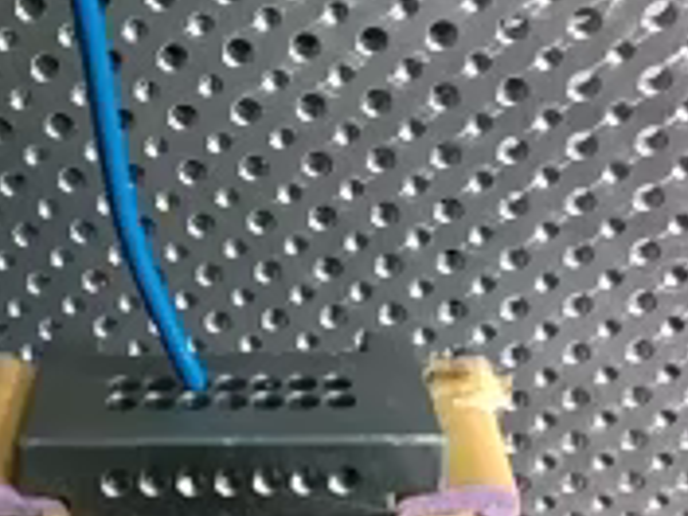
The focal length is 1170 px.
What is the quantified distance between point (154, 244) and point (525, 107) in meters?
0.13

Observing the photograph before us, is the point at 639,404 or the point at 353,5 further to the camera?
the point at 639,404

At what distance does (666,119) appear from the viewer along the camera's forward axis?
14.15 inches

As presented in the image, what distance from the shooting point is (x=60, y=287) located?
0.40m

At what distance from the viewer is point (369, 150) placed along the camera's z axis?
1.199 ft

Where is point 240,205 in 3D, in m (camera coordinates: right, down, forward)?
(-0.033, -0.017, 0.377)

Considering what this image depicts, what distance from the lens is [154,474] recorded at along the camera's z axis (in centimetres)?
11.0

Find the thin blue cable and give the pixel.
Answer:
[99,95]

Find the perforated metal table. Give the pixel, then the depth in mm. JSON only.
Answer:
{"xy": [654, 119], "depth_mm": 359}

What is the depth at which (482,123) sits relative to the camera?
14.26 inches

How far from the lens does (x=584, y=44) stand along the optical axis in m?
0.35

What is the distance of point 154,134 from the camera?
363mm

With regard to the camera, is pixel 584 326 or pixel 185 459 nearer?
pixel 185 459

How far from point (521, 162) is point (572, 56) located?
37 millimetres

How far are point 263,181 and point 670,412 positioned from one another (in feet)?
0.54

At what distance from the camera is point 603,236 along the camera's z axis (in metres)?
0.38

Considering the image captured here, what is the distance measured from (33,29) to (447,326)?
0.550 ft

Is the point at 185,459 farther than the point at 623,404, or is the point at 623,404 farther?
the point at 623,404

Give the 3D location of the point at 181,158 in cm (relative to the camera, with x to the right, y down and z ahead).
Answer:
(-5.1, -3.1, 36.7)
